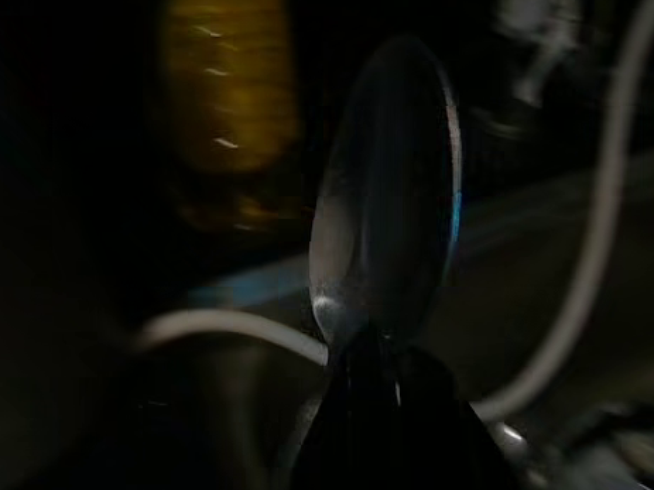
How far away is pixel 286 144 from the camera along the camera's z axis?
34.7 cm

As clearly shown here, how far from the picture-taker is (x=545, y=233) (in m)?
0.372

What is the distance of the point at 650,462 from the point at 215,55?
1.175 feet

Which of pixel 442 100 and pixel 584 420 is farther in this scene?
pixel 584 420

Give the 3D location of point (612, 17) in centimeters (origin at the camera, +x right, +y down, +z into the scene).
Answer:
(17.5, -13.9, 35.4)

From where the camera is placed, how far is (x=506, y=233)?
371 mm

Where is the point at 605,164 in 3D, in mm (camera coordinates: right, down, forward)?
(173, -50, 358)

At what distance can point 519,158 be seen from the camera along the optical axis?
1.255 feet

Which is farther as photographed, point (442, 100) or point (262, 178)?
point (262, 178)

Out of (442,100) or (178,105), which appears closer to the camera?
(442,100)

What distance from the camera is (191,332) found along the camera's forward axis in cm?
27.7

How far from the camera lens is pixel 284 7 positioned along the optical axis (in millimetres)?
313

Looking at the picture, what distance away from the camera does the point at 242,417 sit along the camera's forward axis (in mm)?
264

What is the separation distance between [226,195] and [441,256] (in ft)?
0.769

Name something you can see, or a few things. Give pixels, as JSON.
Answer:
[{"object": "spoon", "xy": [386, 201]}]

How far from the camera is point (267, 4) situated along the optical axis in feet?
1.013

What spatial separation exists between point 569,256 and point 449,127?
0.283 meters

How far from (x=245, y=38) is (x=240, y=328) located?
0.511ft
